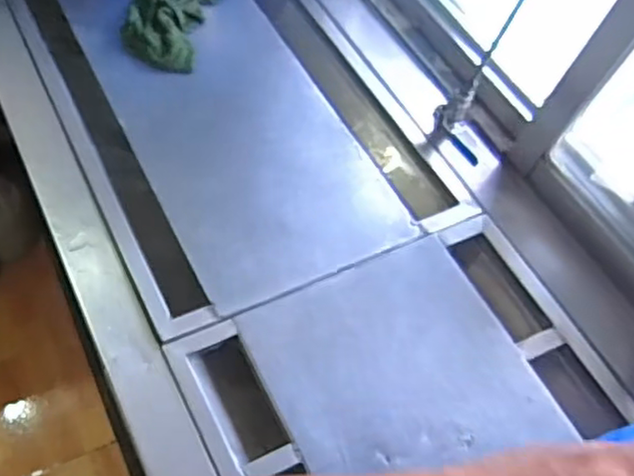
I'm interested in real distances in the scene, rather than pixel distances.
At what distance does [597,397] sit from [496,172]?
351mm

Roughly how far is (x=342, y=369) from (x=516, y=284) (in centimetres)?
29.5

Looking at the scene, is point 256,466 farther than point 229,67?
No

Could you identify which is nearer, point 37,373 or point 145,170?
point 145,170

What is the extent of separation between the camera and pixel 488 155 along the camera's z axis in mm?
1072

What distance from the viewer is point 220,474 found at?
2.476 ft

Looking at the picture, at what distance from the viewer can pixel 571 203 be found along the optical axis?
3.326ft

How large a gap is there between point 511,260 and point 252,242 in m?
0.366

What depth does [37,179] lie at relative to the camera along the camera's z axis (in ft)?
2.987

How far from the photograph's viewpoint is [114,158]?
3.145ft

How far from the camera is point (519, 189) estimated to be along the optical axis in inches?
41.62

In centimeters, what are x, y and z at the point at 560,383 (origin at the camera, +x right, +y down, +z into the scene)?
(30.6, 19.7, 93.6)

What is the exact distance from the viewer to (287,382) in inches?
32.51

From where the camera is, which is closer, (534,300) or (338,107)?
(534,300)

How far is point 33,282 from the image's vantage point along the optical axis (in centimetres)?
139.3

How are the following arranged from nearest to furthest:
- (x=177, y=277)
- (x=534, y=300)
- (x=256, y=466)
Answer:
(x=256, y=466)
(x=177, y=277)
(x=534, y=300)

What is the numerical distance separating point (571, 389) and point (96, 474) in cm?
92.6

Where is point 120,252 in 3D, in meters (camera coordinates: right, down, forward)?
(-0.289, 0.022, 0.877)

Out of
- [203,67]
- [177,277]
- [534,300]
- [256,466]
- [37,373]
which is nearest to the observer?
[256,466]

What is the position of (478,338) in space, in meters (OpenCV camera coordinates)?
(0.197, 0.135, 0.899)

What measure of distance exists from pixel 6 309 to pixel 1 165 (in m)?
0.372

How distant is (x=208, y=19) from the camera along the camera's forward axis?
1.119 m

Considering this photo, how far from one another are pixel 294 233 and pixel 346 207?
0.300ft
